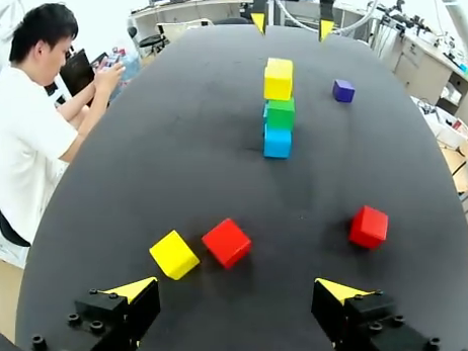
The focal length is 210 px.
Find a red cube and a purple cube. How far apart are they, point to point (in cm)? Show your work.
Red cube: at (226, 240), depth ≈ 18.0 cm
Purple cube: at (342, 88), depth ≈ 29.0 cm
Offset in the image plane ≈ 29.7 cm
Depth offset = 29.0 - 18.0 = 11.0 cm
Total distance = √(offset in the image plane² + depth offset²) = √(29.7² + 11.0²) = 31.7 cm
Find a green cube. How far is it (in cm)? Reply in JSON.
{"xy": [280, 108], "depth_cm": 21.5}
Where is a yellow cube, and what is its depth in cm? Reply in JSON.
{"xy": [171, 254], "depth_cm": 17.6}
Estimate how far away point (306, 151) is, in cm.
26.0
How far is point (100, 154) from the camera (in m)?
0.287
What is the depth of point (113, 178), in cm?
25.9
